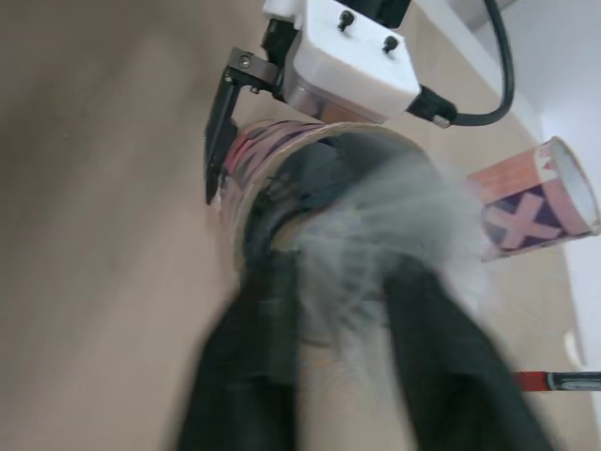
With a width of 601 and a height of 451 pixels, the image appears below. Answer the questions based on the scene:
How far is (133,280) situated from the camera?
0.186 meters

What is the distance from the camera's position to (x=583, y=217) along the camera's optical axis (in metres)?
0.221

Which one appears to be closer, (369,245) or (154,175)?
(369,245)

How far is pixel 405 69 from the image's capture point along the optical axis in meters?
0.131

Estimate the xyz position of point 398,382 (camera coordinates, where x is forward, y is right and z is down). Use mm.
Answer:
(80, 21, 34)

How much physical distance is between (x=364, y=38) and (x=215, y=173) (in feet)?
0.315

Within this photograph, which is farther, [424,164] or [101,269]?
[101,269]

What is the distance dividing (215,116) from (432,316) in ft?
0.468

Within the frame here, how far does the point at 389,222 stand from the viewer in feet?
0.325

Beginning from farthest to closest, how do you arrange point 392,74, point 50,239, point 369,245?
point 50,239
point 392,74
point 369,245

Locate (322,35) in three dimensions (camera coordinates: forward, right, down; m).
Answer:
(0.122, 0.007, -0.064)

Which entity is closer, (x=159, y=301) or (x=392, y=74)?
(x=392, y=74)

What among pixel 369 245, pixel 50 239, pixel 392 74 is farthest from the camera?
pixel 50 239

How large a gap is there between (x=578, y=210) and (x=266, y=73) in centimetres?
20.2

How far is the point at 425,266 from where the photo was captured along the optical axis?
86 millimetres

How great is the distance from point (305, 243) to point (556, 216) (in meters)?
0.204

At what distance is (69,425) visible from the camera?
0.499ft

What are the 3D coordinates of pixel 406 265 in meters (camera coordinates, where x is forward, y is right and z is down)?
(0.088, 0.025, 0.009)

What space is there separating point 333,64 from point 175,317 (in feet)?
0.482

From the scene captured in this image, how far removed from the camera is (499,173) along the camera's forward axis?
0.264 metres

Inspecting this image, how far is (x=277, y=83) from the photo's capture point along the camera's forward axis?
0.556 feet

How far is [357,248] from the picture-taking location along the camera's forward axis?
0.098 meters

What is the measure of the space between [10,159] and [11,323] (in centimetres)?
7.5
